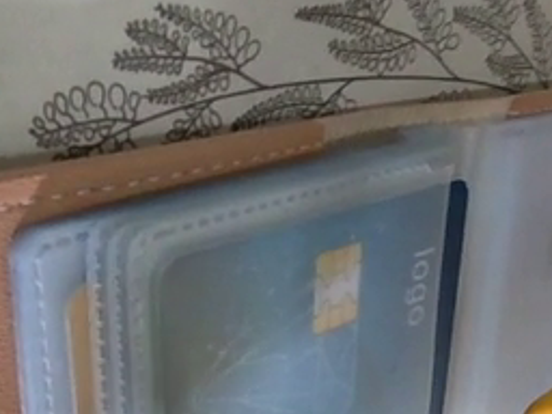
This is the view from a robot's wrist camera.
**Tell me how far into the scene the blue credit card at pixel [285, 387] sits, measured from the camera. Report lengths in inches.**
4.3 in

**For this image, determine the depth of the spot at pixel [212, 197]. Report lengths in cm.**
9.6 cm

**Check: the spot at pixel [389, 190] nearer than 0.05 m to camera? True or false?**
False

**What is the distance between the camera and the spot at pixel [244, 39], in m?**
0.104 m

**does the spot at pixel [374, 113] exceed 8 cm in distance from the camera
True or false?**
True

